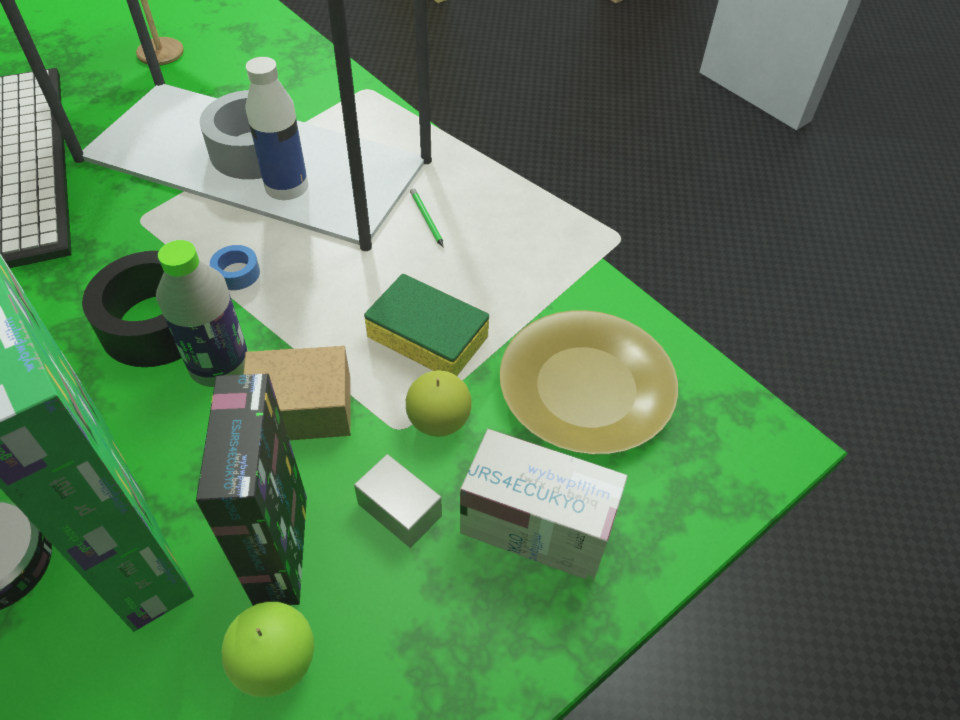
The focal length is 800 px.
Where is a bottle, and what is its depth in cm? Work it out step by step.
Location: (200, 314)
Opposite edges: (167, 324), (230, 298)
Span in pixels = sqrt((230 - 167)^2 + (324 - 298)^2) = 68 px
Real span ≈ 5.7 cm
Distance from the camera = focal length * real span / span in pixels = 800 * 5.7 / 68 = 67.1 cm
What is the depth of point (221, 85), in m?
1.062
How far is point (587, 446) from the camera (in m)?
0.711
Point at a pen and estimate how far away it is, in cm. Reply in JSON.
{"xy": [427, 217], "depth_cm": 90.1}
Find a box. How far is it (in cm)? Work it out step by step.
Location: (540, 504)
Opposite edges: (464, 480), (610, 528)
Span in pixels = sqrt((610 - 464)^2 + (528 - 480)^2) = 154 px
Real span ≈ 11.6 cm
Distance from the camera = focal length * real span / span in pixels = 800 * 11.6 / 154 = 60.3 cm
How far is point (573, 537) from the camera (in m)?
0.604
